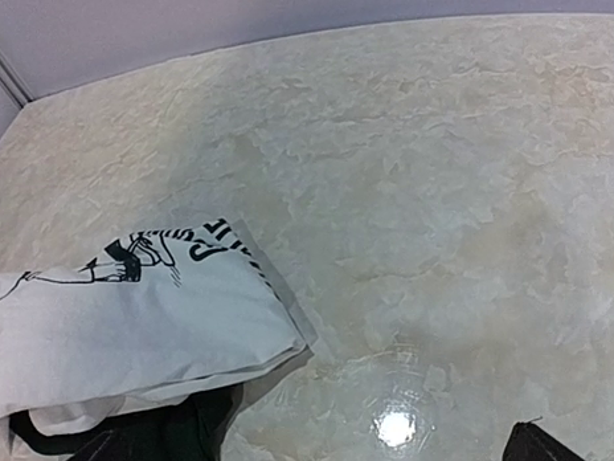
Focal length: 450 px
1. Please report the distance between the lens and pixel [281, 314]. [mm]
292
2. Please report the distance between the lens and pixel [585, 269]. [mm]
269
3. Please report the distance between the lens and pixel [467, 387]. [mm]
252
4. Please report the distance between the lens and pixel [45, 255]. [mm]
444
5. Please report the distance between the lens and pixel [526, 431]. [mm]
85
